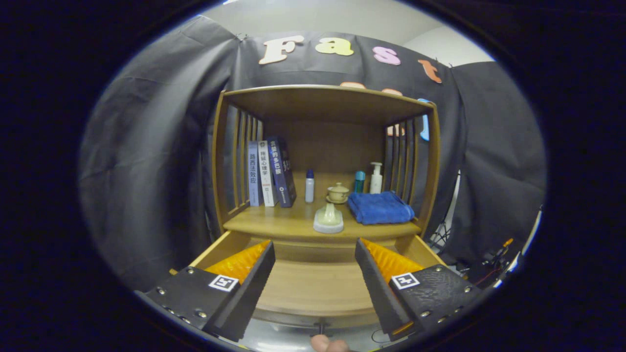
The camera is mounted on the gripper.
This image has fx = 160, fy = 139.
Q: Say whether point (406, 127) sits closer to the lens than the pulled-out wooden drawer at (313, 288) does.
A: Nope
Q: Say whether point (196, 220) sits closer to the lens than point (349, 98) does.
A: Nope
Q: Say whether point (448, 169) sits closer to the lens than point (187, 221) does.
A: Nope
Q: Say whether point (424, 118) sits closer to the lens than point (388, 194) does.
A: Nope
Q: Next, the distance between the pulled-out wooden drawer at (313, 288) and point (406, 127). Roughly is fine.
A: A straight line from the pulled-out wooden drawer at (313, 288) to point (406, 127) would be 24 inches long.
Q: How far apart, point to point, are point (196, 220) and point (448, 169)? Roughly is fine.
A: distance from point (196, 220) to point (448, 169) is roughly 58 inches
